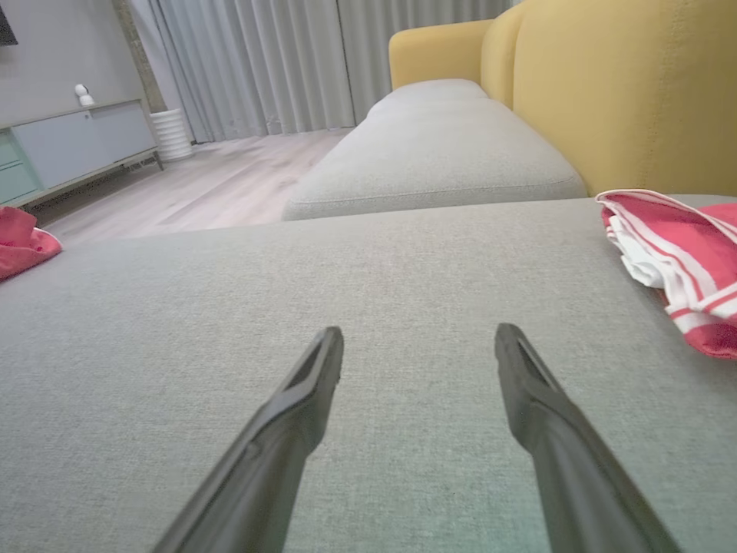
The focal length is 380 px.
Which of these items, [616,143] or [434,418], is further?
[616,143]

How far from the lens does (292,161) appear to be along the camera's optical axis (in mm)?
2743

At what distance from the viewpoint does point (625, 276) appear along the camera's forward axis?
25.6cm

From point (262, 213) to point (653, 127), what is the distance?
158.1cm

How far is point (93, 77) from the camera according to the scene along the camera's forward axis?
2.95 m

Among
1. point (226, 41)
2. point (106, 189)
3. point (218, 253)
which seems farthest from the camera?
point (226, 41)

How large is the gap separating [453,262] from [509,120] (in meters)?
0.87

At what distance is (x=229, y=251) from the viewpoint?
410 millimetres

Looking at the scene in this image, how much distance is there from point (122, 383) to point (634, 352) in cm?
31.3

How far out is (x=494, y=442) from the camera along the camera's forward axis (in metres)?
0.17

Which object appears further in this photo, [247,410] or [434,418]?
[247,410]

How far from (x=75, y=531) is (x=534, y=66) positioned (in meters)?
1.34

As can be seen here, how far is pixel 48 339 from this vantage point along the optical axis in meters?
0.31

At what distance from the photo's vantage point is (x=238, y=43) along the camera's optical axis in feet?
11.93

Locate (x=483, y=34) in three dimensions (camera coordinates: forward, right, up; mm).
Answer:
(2490, 749, 1575)

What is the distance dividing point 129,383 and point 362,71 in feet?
12.73

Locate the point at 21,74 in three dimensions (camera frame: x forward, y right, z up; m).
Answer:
(2.455, -2.055, 1.193)

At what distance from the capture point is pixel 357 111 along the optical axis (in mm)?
3787

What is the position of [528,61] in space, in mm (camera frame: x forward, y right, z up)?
(1195, 509, 687)

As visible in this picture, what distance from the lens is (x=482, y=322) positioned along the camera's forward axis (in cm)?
23.6

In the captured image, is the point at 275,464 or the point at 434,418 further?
the point at 434,418

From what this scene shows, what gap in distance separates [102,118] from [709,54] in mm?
3135

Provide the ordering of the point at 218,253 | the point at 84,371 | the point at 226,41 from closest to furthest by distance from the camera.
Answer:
1. the point at 84,371
2. the point at 218,253
3. the point at 226,41
